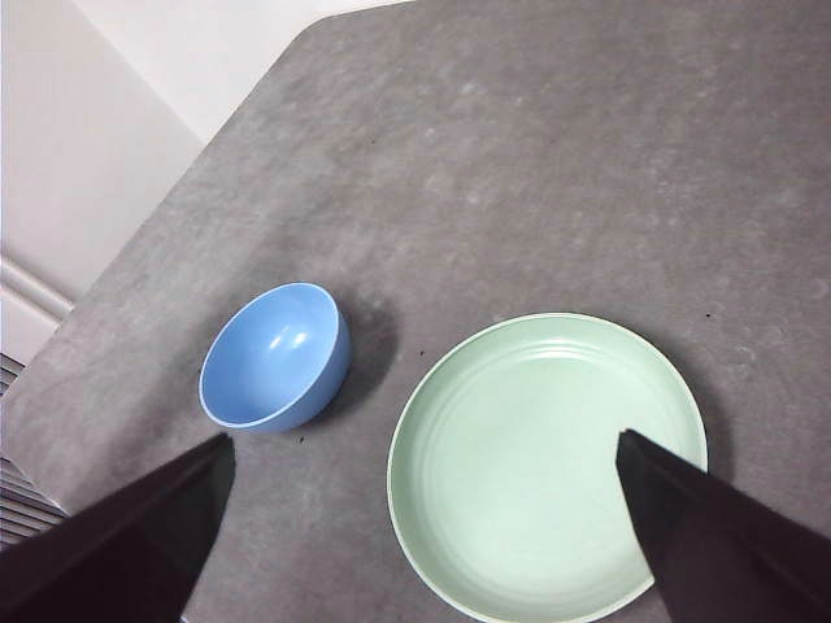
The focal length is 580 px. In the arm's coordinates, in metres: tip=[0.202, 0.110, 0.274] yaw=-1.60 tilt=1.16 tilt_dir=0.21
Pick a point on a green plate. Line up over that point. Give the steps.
Green plate: pixel (544, 467)
Going straight down, the gripper lands: below the image
Gap right in the image ≈ -0.041 m
Gap up in the image ≈ 0.113 m
Image right, in the arm's axes = (cos(yaw), sin(yaw)) = (cos(-1.60), sin(-1.60)) = (-0.029, -1.000)
Image up, in the arm's axes = (-sin(yaw), cos(yaw)) = (1.000, -0.029)
Move = gap right × image right + gap up × image up = -0.041 × (-0.029, -1.000) + 0.113 × (1.000, -0.029) = (0.114, 0.038) m
Goal = tip + move = (0.202, 0.110) + (0.114, 0.038) = (0.316, 0.148) m
Length of the move = √(0.114² + 0.038²) = 0.120 m
Lined up before the move (within 0.02 m)? 0.120 ≥ 0.02, so no
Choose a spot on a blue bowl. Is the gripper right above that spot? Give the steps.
Blue bowl: pixel (275, 357)
Going straight down, the gripper lands: below the image
Gap right in the image ≈ -0.270 m
Gap up in the image ≈ 0.262 m
Image right, in the arm's axes = (cos(yaw), sin(yaw)) = (cos(-1.60), sin(-1.60)) = (-0.029, -1.000)
Image up, in the arm's axes = (-sin(yaw), cos(yaw)) = (1.000, -0.029)
Move = gap right × image right + gap up × image up = -0.270 × (-0.029, -1.000) + 0.262 × (1.000, -0.029) = (0.270, 0.262) m
Goal = tip + move = (0.202, 0.110) + (0.270, 0.262) = (0.472, 0.372) m
Length of the move = √(0.270² + 0.262²) = 0.376 m
Lined up (within 0.02 m)? 0.376 ≥ 0.02, so no
